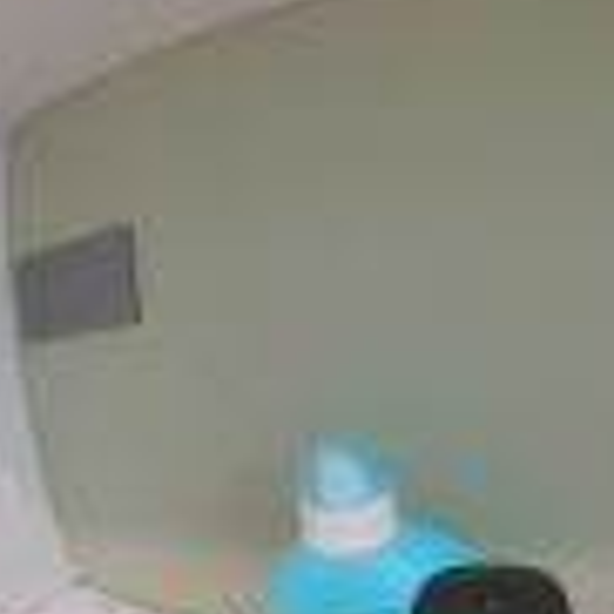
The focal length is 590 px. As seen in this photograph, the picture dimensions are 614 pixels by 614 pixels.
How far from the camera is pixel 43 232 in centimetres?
56.8

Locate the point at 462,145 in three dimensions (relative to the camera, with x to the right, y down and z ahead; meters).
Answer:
(0.101, -0.116, 0.395)

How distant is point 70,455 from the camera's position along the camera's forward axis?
1.922 ft

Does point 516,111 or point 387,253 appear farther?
point 387,253

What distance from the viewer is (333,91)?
0.43 meters

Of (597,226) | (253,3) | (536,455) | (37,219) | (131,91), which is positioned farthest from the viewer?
(37,219)

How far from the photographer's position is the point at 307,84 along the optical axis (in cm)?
43.7

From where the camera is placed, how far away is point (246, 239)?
0.47 metres

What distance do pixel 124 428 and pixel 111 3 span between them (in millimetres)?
377

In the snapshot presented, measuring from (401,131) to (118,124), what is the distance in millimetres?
271

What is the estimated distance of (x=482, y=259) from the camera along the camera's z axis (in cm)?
39.7

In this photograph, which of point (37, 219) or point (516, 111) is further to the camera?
point (37, 219)

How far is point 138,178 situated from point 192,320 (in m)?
0.14

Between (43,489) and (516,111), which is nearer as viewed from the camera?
(516,111)

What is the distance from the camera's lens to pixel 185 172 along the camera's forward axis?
1.599 feet

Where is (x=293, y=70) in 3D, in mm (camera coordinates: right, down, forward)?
(-22, -186, 440)

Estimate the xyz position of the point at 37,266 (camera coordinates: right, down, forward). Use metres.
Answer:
(-0.290, -0.056, 0.573)

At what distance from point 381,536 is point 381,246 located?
203 mm

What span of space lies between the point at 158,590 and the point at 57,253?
1.165ft

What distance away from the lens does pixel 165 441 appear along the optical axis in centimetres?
52.6

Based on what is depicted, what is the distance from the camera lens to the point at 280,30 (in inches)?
17.40

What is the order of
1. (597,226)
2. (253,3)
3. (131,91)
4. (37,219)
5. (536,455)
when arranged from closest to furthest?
(597,226), (536,455), (253,3), (131,91), (37,219)

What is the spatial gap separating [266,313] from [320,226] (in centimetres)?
8.1
